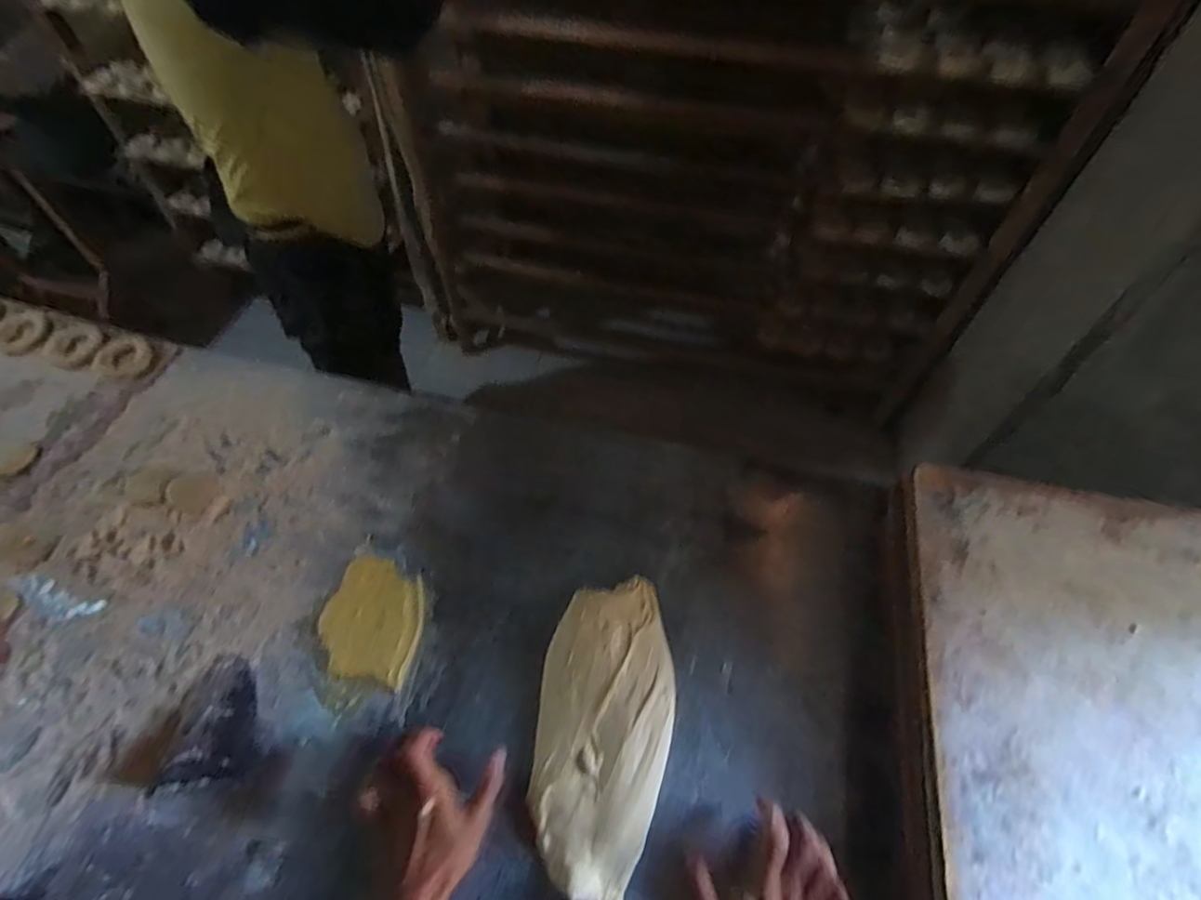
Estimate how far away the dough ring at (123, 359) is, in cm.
83.8
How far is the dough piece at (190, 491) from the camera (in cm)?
72.0
